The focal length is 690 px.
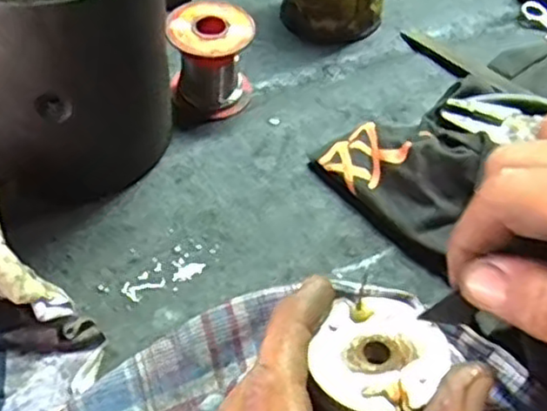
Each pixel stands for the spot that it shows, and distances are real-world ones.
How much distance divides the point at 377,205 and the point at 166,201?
12.0 centimetres

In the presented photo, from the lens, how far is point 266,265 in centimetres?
37.3

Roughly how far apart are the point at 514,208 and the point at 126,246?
8.61 inches

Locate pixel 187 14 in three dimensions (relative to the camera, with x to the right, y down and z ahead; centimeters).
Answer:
(-5.4, -11.8, 42.5)

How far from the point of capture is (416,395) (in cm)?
22.8

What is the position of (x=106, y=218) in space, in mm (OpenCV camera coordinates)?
(-94, 7, 386)

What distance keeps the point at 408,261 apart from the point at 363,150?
7.1cm

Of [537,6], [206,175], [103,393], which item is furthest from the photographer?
[537,6]

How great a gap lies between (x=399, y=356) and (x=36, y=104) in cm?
21.3

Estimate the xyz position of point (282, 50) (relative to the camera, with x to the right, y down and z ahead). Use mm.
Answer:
(6, -112, 497)

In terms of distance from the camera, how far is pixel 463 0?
564 millimetres

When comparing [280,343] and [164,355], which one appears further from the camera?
[164,355]

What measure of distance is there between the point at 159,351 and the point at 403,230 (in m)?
0.148

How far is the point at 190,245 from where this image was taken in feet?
1.248

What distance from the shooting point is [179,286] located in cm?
36.3

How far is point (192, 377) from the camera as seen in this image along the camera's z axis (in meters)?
0.313

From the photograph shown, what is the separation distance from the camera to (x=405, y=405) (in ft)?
0.740

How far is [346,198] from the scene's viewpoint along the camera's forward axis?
1.324 feet

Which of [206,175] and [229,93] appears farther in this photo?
[229,93]

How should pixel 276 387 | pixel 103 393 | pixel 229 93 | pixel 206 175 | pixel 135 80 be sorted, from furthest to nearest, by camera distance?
pixel 229 93
pixel 206 175
pixel 135 80
pixel 103 393
pixel 276 387

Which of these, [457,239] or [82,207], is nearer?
[457,239]

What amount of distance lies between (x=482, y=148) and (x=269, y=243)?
12.6cm

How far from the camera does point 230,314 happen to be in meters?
0.320
